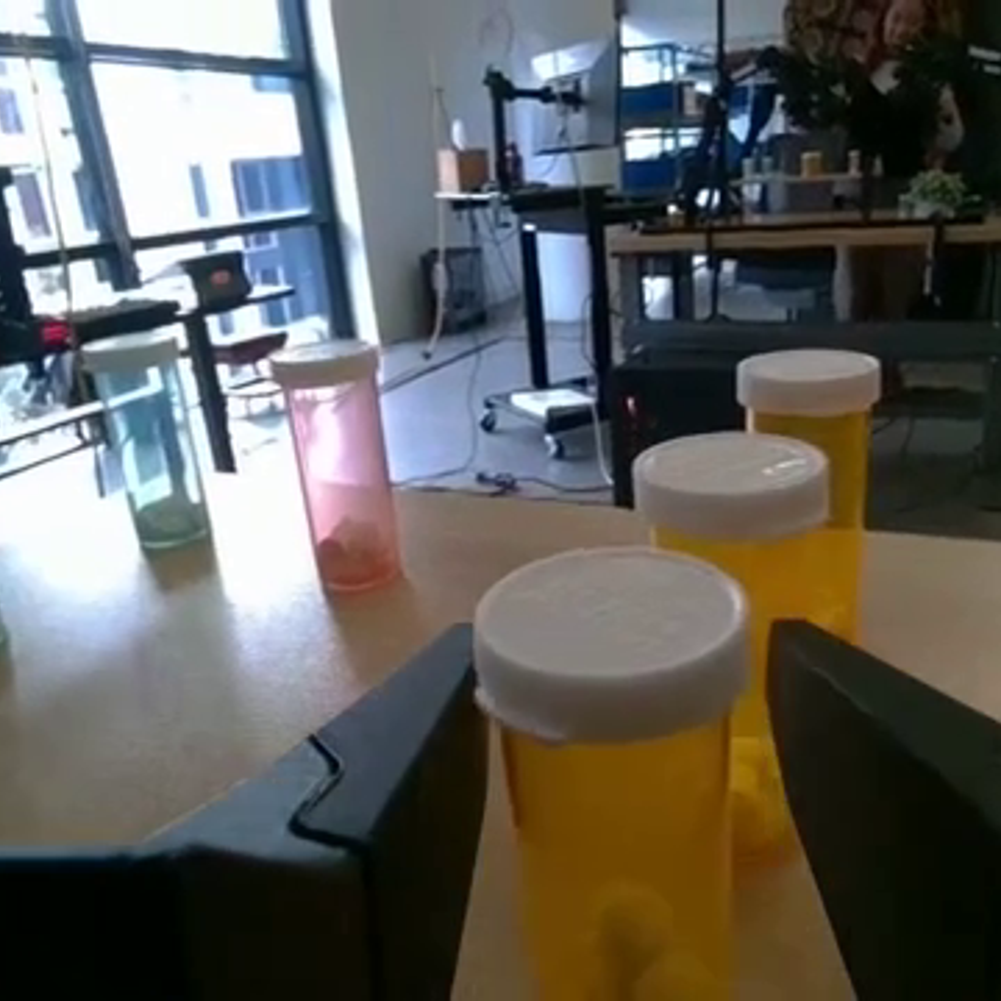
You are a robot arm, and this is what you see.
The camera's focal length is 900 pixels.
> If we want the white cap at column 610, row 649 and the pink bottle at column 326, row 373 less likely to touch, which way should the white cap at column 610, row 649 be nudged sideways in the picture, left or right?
Right
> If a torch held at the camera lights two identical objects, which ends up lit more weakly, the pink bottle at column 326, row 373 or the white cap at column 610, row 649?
The pink bottle
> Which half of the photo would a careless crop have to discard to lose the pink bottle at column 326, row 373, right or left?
Left
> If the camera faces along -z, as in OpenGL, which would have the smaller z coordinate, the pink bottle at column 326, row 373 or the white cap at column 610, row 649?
The pink bottle
